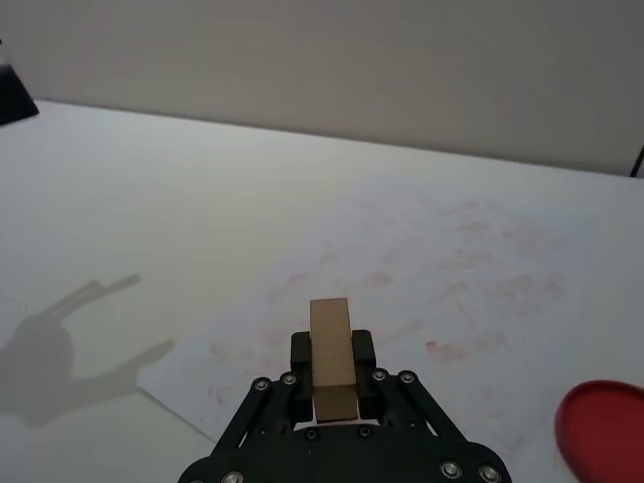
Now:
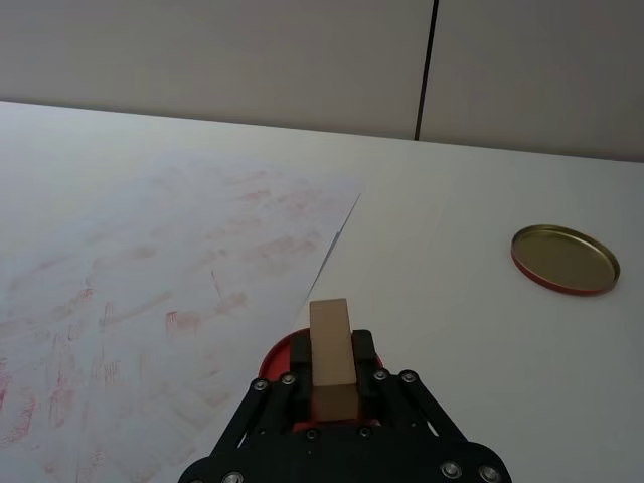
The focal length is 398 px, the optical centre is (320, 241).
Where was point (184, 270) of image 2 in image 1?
[428, 300]
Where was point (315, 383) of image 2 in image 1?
on the gripper
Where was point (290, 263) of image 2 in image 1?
[540, 304]
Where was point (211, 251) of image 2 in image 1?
[450, 282]
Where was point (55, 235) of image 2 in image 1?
[293, 253]
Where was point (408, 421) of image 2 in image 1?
on the gripper
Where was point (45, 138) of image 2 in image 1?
[255, 159]
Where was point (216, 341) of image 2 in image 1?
[487, 380]
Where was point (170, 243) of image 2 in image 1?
[405, 270]
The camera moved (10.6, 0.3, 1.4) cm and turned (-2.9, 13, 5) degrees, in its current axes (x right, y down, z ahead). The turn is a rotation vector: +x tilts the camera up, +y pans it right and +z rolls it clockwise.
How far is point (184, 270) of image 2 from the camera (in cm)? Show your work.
Same point in image 1: (428, 300)
Lens distortion: small
With the camera's turn undone = (428, 300) rotated by (2.9, -13, -5) degrees = (339, 272)
Shift in x = 339 - 184 = 155 px
Pixels from centre = 339 - 320 = 19 px
Depth = (focal length * move right - pixels from centre * move ahead) / shift = (398 * 10.6 - 19 * 1.4) / 155 = (4218.8 - 26.6) / 155 = 4192.2 / 155 = 27.0 cm
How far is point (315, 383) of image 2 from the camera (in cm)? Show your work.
Same point in image 1: it moves with the camera, so can't triangulate
Depth ≈ 15.5 cm
